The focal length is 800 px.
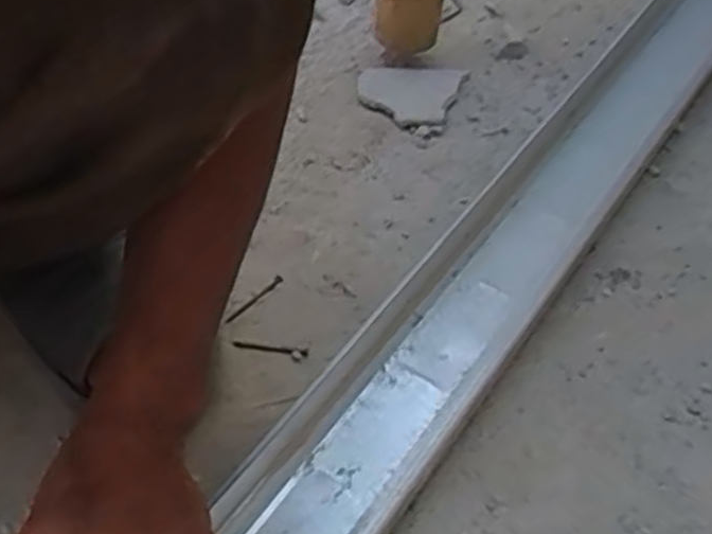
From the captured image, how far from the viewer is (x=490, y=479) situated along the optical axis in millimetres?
462

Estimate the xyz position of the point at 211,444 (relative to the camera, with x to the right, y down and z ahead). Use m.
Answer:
(-0.085, 0.104, 0.465)

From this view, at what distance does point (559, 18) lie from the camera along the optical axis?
30.70 inches

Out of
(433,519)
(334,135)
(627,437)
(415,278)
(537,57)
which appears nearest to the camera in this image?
(433,519)

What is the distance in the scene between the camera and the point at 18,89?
0.649ft

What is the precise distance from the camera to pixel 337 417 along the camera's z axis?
47.6 cm

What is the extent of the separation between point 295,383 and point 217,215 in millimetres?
160

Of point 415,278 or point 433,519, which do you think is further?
point 415,278

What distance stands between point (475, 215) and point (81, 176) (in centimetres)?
40.5

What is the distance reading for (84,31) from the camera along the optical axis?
0.18 m

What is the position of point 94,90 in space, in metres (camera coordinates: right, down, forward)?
(-0.065, -0.044, 0.193)

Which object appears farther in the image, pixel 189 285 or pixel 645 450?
pixel 645 450

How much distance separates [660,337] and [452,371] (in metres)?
0.14

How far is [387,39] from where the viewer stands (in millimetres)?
695

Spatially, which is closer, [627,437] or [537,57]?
[627,437]

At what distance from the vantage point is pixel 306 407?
1.568ft

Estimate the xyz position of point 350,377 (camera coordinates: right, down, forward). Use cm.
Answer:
(-0.5, 6.8, 49.7)

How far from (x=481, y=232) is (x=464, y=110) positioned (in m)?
0.15

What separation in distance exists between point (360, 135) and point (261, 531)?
1.152 feet

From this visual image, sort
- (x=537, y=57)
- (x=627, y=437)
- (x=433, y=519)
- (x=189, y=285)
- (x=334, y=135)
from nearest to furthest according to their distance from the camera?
(x=189, y=285)
(x=433, y=519)
(x=627, y=437)
(x=334, y=135)
(x=537, y=57)

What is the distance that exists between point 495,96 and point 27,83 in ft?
1.81

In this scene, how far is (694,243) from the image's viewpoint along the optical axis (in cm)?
60.8

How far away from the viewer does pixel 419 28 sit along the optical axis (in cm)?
69.1
